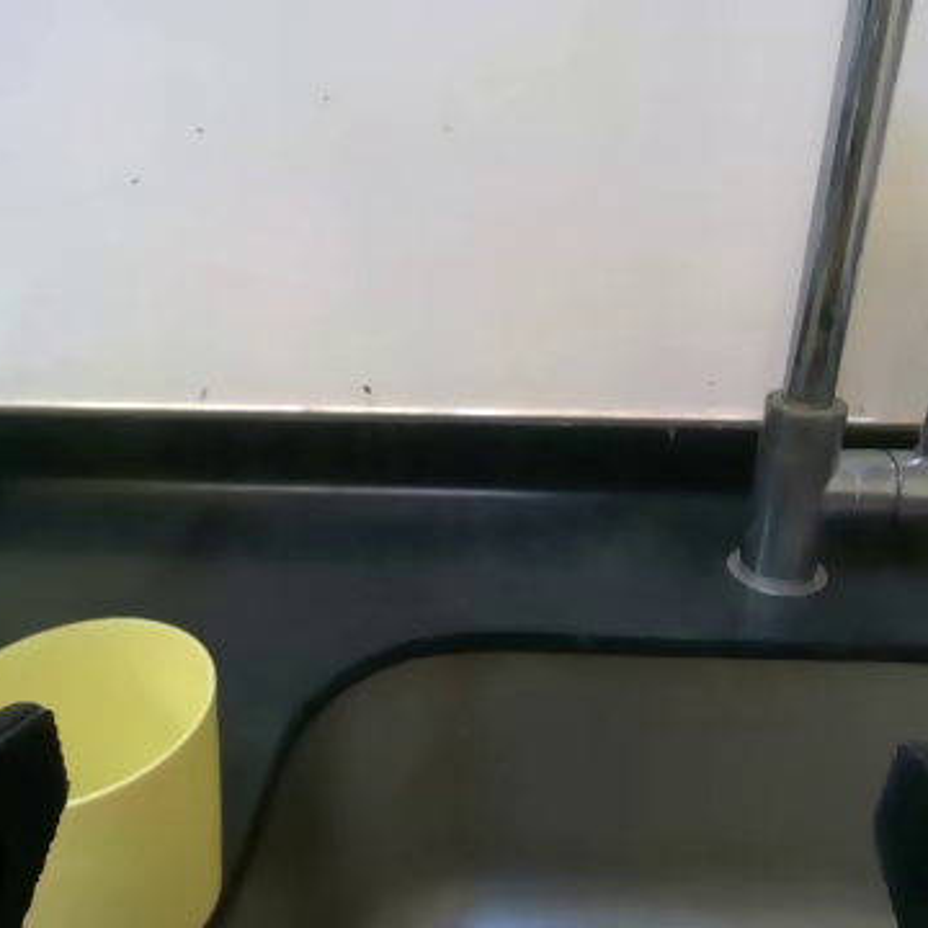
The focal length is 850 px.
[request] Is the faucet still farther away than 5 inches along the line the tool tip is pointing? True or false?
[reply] true
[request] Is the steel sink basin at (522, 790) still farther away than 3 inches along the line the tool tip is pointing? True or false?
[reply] true
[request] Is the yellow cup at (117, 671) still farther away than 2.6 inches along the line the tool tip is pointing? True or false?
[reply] true
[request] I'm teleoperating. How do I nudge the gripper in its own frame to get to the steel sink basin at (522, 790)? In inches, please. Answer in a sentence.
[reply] In the gripper frame, the offset from the fingertips to the steel sink basin at (522, 790) is 1 inch to the right, 8 inches down and 7 inches forward.
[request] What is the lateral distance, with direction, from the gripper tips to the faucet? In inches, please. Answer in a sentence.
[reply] Centering the tool tip on the faucet calls for a sideways translation of 6 inches to the right.
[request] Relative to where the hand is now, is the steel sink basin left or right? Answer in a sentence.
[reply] With the gripper as reference, the steel sink basin sits to the right.
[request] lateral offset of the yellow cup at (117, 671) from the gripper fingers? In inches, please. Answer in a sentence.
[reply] To line the gripper up with the yellow cup at (117, 671), it needs to move 4 inches to the left.
